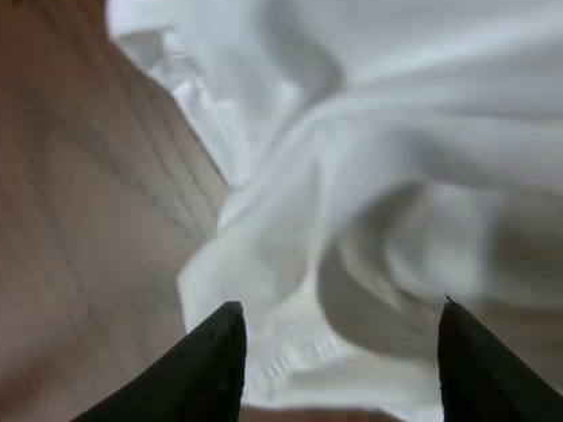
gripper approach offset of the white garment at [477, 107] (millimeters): 76
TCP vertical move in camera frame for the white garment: up
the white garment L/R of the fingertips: right
